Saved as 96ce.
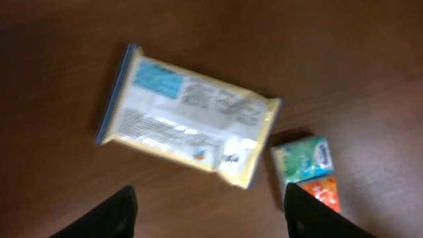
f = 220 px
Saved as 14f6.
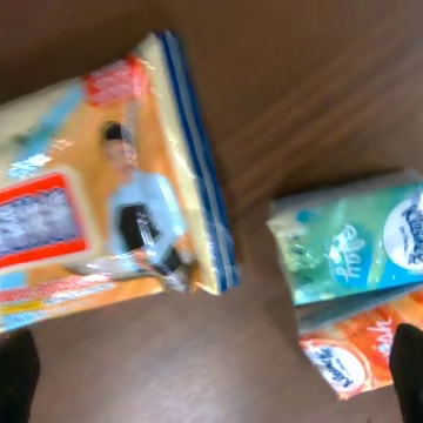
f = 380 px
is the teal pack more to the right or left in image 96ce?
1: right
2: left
1
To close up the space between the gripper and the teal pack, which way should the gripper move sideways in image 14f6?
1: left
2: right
2
